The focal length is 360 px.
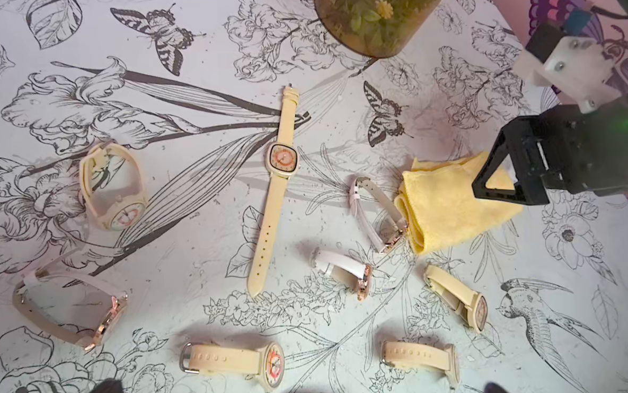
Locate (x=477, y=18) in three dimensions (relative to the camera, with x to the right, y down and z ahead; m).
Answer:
(0.278, -0.285, 0.623)

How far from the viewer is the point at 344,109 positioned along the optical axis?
16.83 inches

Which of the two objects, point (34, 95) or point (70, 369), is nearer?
point (70, 369)

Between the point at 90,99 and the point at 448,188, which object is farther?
the point at 448,188

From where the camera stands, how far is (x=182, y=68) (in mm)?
368

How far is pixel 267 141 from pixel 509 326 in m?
0.315

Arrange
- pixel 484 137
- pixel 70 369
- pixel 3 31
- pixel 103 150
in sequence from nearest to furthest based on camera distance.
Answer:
1. pixel 70 369
2. pixel 103 150
3. pixel 3 31
4. pixel 484 137

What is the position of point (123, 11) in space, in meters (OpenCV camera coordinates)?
(-0.201, -0.182, 0.370)

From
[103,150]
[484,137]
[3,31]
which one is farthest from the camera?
[484,137]

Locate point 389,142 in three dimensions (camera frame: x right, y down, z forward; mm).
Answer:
(89, -61, 431)

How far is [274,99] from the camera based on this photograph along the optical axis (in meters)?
0.396

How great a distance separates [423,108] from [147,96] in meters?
0.335

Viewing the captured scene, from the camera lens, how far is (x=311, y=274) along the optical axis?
32.9cm

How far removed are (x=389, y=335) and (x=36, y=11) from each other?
0.441m

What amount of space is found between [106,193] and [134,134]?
0.193ft

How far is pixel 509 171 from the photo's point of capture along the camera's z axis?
0.350 meters

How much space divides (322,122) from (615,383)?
1.398 feet

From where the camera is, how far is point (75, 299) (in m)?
0.255

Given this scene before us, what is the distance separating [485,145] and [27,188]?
0.512m

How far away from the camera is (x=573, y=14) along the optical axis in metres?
0.599

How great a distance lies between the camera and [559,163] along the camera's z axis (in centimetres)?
29.1

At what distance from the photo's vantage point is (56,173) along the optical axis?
28.4 centimetres

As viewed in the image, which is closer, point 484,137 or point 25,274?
point 25,274
